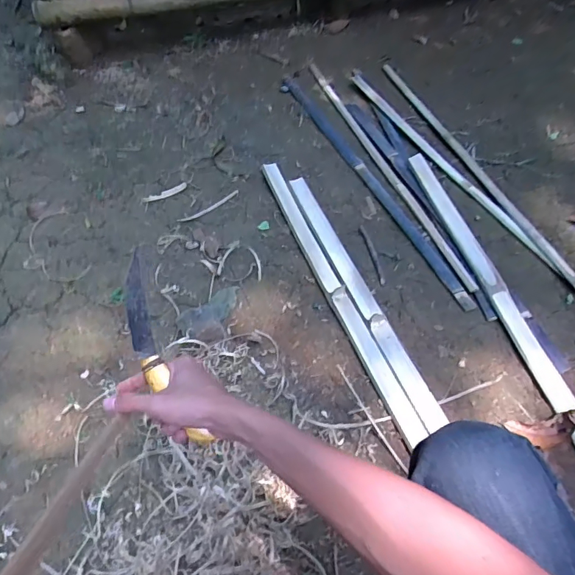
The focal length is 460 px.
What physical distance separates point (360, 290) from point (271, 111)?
65.6 cm

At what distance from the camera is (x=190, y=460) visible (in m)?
0.738

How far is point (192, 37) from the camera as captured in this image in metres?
1.485

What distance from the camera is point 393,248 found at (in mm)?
1035

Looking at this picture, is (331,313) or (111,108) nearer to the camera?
(331,313)

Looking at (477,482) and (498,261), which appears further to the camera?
(498,261)

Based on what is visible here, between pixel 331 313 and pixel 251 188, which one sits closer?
pixel 331 313

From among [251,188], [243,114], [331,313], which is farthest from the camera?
[243,114]

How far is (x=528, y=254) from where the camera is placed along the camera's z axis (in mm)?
1015

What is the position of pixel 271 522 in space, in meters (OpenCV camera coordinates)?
(-0.025, 0.361, 0.704)

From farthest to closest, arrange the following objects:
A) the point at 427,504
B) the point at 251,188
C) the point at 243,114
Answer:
the point at 243,114 > the point at 251,188 > the point at 427,504

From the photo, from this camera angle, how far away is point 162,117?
1.291 metres

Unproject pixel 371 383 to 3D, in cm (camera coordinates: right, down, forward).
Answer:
(15.6, 17.7, 84.9)

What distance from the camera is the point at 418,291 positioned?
0.969 m

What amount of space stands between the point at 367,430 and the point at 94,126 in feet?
3.508

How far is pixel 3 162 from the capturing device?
3.892 ft

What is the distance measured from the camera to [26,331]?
904 mm

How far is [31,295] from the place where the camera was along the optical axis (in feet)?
3.105

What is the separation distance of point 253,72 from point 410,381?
106.5 centimetres

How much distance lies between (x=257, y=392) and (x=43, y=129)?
97.2 centimetres

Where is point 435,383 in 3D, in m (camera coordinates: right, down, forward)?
(0.275, 0.179, 0.856)

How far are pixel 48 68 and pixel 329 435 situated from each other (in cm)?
133.0

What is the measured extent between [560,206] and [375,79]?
0.639 m
